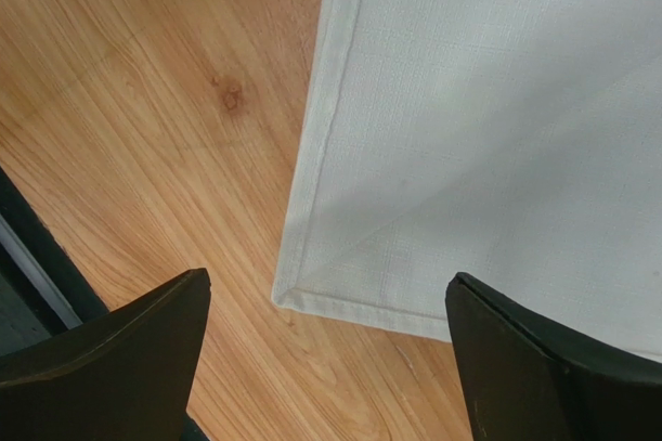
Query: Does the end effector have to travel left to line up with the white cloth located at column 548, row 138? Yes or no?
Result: No.
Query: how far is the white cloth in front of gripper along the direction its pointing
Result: 4.6cm.
